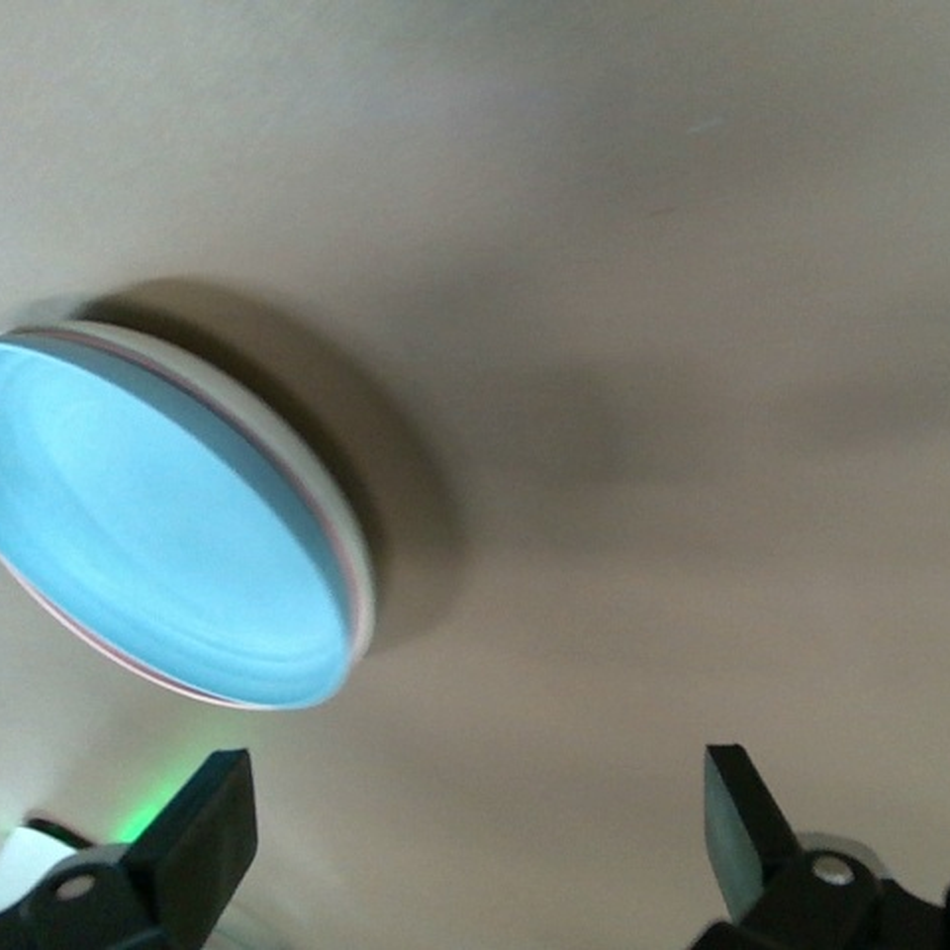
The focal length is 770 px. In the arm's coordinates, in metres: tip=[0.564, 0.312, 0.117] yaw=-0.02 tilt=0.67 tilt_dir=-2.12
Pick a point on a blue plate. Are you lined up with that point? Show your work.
Blue plate: pixel (143, 515)
Going straight down, the gripper lands at: (637, 433)
Error right in the picture ≈ -0.223 m
Error up in the picture ≈ -0.087 m
Picture right, in the arm's axes = (cos(yaw), sin(yaw)) = (cos(-0.02), sin(-0.02)) = (1.000, -0.020)
Picture up, in the arm's axes = (-sin(yaw), cos(yaw)) = (0.020, 1.000)
Move = error right × picture right + error up × picture up = -0.223 × (1.000, -0.020) + (-0.087) × (0.020, 1.000) = (-0.225, -0.083) m
Target = tip + move = (0.564, 0.312) + (-0.225, -0.083) = (0.339, 0.229) m
Length of the move = √((-0.225)² + (-0.083)²) = 0.240 m
Lined up (within 0.02 m)? 0.240 ≥ 0.02, so no
